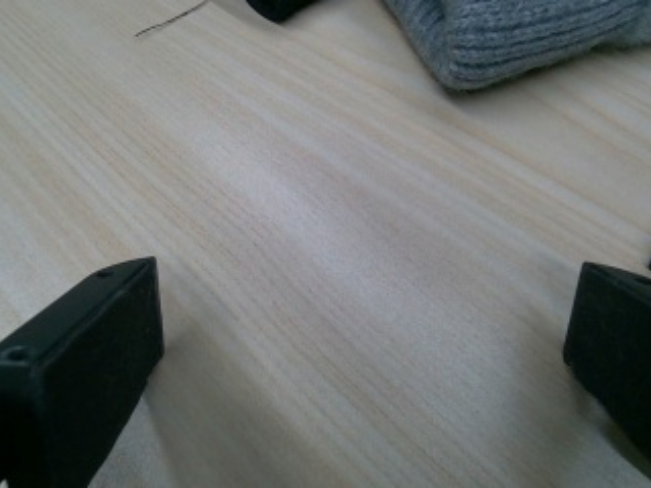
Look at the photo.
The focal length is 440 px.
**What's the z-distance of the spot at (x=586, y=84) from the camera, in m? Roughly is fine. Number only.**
0.14

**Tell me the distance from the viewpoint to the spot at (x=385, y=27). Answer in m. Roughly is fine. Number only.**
0.15

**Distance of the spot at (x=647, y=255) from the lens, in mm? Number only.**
113

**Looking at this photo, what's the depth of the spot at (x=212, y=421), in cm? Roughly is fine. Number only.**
9

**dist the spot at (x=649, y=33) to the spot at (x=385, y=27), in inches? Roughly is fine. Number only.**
3

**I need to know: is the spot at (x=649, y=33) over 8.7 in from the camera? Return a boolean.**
False

